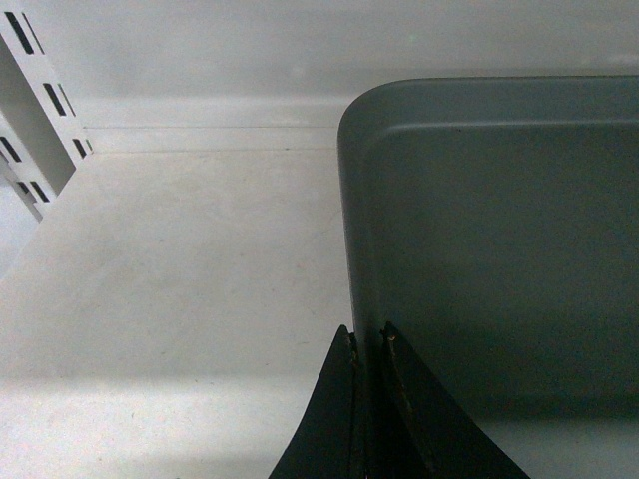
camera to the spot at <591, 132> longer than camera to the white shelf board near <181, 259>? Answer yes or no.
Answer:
no
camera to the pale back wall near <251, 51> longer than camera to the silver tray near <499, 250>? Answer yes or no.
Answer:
yes
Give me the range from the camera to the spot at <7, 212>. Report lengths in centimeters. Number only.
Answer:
40.6
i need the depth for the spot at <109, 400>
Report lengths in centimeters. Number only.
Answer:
20.4
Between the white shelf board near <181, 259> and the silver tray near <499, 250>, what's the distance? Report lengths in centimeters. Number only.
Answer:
21.0
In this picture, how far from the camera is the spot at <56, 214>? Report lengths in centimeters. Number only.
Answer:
30.3
